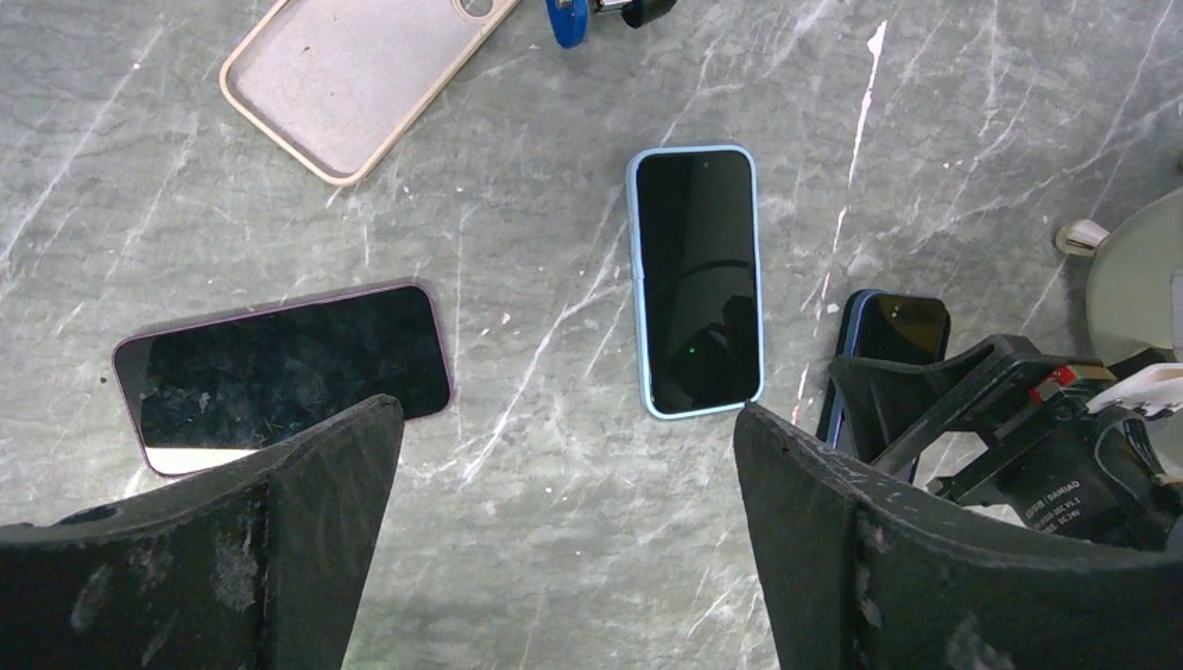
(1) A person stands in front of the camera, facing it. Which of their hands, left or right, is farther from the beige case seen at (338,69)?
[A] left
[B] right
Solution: [A] left
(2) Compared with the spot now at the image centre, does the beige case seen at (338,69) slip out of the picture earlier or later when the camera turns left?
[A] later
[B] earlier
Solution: [A] later
